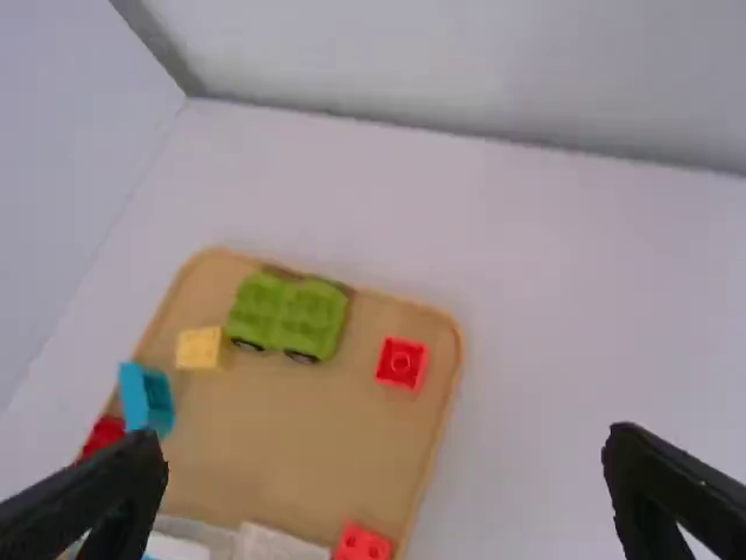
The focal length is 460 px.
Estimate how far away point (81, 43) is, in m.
0.40
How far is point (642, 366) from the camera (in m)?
0.31
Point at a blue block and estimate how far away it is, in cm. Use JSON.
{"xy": [146, 398], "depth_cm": 35.4}
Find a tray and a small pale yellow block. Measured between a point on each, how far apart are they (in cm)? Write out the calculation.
Tray: at (316, 433), depth ≈ 34.0 cm
Small pale yellow block: at (201, 348), depth ≈ 37.1 cm
Gap in the image plane ≈ 11.5 cm
Depth gap = 37.1 − 34.0 = 3.1 cm
Total distance = √(gap in the image plane² + depth gap²) = √(11.5² + 3.1²) = 11.9 cm
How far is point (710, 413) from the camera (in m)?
0.29
